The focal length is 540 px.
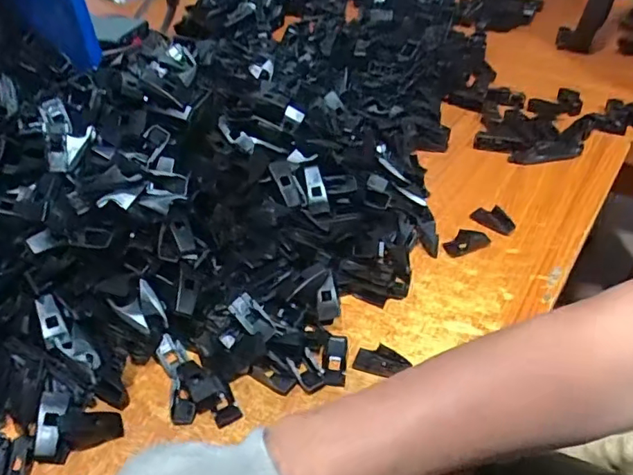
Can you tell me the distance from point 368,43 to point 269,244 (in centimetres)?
42.2

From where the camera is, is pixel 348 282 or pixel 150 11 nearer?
pixel 348 282

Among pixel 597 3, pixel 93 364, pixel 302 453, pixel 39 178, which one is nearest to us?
pixel 302 453

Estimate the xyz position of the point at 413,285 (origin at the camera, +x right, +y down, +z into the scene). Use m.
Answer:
(0.082, 0.041, 0.459)

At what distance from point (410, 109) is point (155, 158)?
343 mm

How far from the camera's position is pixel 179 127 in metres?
0.437

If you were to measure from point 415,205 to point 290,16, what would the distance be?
0.525 metres

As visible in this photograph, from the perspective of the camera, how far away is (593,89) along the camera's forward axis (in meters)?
0.708

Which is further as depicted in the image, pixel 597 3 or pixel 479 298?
pixel 597 3

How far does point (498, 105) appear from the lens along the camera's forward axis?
0.674m

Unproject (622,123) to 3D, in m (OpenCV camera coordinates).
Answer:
(0.358, -0.133, 0.631)

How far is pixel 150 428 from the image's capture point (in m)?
0.371

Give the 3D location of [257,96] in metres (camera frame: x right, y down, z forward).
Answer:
(-0.052, -0.125, 0.479)

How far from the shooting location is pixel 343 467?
26.7cm

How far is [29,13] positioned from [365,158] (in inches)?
14.41

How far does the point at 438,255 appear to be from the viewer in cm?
48.8

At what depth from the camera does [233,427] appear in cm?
36.9

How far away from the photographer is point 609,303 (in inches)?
11.58

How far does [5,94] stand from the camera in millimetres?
504

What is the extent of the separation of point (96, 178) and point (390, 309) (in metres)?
0.249

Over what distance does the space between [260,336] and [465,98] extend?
44.3cm

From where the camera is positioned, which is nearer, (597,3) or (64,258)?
(64,258)

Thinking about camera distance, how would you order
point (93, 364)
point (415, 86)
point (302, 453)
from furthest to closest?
point (415, 86) → point (93, 364) → point (302, 453)
